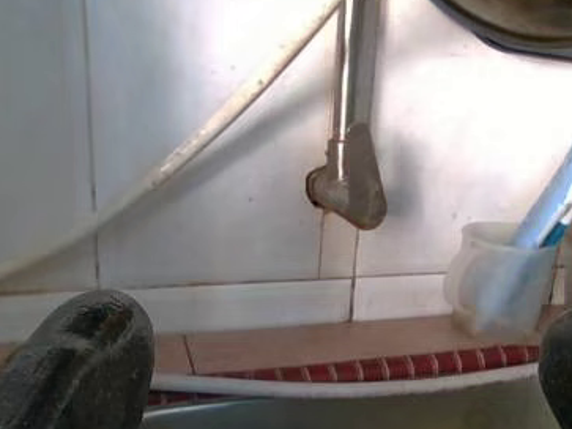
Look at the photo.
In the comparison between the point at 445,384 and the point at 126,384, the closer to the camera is the point at 126,384.
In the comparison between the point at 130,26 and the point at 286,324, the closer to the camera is the point at 130,26.
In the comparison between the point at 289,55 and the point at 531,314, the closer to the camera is the point at 289,55.
